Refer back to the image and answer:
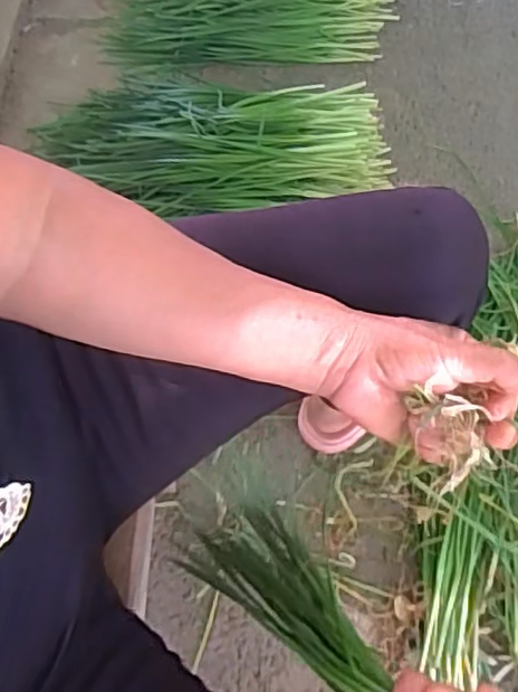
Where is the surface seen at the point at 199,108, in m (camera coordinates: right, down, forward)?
(-0.081, -0.323, 0.868)

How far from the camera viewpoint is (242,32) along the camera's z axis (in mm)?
976

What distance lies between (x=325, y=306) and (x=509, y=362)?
0.356 feet

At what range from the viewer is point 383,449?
0.801 metres

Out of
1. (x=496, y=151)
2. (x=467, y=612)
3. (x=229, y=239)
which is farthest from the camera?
(x=496, y=151)

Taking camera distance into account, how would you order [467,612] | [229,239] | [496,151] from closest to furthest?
[229,239], [467,612], [496,151]

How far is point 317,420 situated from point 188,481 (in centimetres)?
15.9

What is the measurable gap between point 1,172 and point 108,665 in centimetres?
28.7

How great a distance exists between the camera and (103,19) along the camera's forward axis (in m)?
1.040

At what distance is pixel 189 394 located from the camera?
44.2 centimetres

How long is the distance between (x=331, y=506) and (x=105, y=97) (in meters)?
0.664

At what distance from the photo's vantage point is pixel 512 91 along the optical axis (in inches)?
36.93

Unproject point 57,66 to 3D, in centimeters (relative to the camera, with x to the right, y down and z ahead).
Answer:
(-32.1, -44.8, 103.0)

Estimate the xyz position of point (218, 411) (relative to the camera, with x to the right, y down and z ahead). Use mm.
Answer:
(-24, 36, 453)

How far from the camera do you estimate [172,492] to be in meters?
0.815

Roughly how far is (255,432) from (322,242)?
1.453 feet

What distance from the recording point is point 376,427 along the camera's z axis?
0.412 metres

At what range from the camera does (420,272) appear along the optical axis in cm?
41.7

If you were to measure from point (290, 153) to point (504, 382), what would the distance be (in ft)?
1.680

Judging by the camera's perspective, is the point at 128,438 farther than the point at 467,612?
No

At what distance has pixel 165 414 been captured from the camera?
0.447 m

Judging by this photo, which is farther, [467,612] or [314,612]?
[467,612]

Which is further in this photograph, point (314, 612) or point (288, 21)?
point (288, 21)
